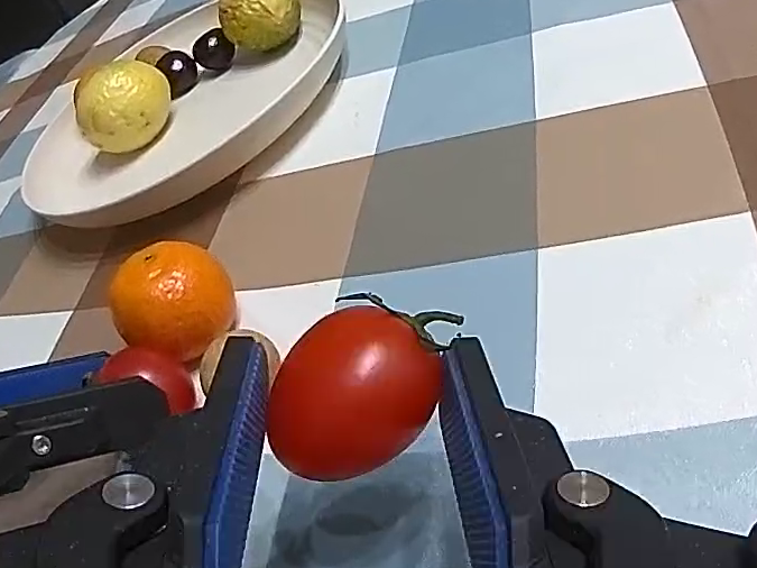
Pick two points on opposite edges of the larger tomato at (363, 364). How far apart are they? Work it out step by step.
Real span ≈ 3.4 cm
Opposite edges: (331, 480), (382, 301)
Span in pixels = √((382 − 331)² + (480 − 301)²) = 186 px
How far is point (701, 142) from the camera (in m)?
0.21
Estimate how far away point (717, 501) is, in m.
0.13
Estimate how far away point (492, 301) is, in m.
0.20
